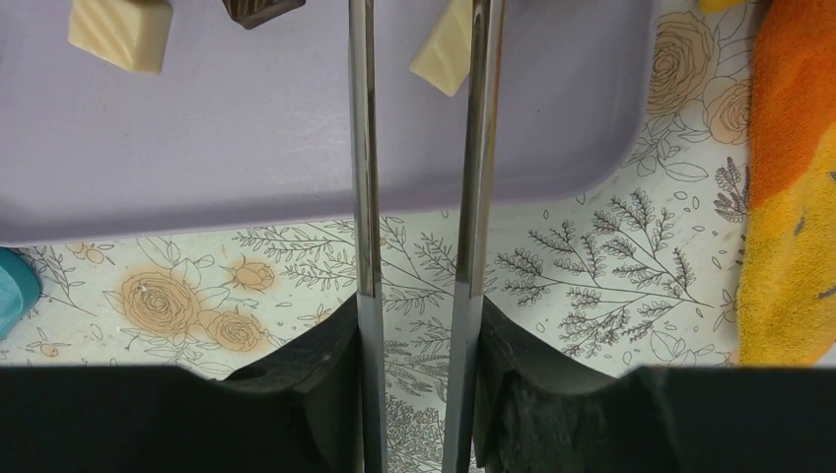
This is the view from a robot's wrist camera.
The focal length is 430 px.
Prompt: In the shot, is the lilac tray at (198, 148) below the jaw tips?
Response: no

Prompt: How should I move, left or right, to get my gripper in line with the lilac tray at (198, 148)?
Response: left

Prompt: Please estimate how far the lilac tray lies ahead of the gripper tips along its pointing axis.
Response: 0.066 m

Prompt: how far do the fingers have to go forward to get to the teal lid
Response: 0.036 m

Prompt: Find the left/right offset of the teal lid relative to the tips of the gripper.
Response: 0.197 m left

